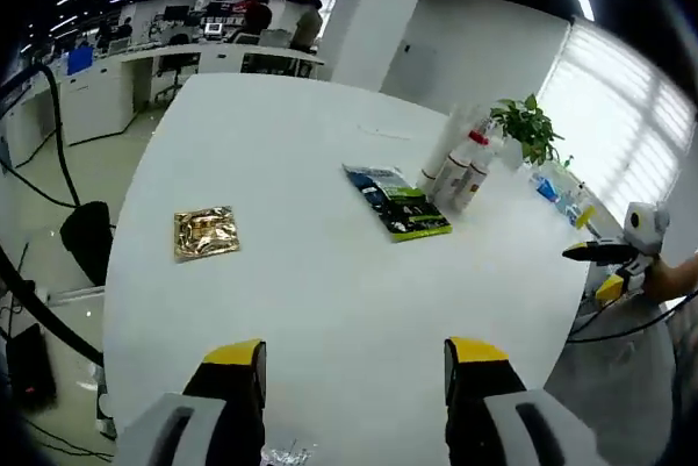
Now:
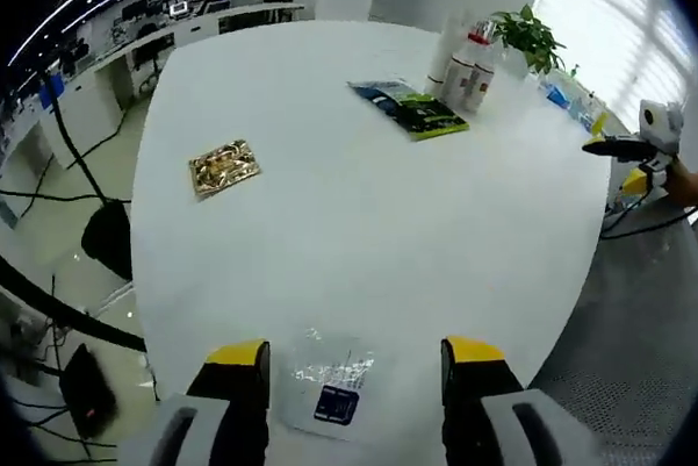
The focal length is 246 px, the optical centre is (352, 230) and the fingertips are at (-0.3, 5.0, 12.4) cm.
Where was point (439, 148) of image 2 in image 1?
[418, 250]
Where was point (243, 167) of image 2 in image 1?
[223, 240]
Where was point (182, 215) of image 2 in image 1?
[160, 270]
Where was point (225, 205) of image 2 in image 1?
[201, 272]
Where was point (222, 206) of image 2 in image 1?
[197, 272]
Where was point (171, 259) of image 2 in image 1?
[143, 309]
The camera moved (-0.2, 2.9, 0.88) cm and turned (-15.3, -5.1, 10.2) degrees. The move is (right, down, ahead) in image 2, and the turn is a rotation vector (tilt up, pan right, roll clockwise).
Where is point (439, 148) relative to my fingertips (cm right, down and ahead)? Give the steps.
In image 1: (418, 250)
Lens distortion: too large to triangulate
Depth by eye ≈ 25.7 cm
Right of the camera ≈ 9.9 cm
Down from the camera ≈ -9.4 cm
From the fingertips = (right, down, depth) − fingertips = (9.9, -9.4, 25.7) − (-0.3, 5.0, 12.4) = (10.2, -14.4, 13.3) cm
Between the fingers? no
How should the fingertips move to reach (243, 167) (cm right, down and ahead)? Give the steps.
In image 1: (223, 240)
Lens distortion: too large to triangulate
Depth by eye ≈ 20.4 cm
Right of the camera ≈ -10.0 cm
Down from the camera ≈ -5.7 cm
From the fingertips = (right, down, depth) − fingertips = (-10.0, -5.7, 20.4) − (-0.3, 5.0, 12.4) = (-9.7, -10.7, 8.0) cm
Between the fingers? no
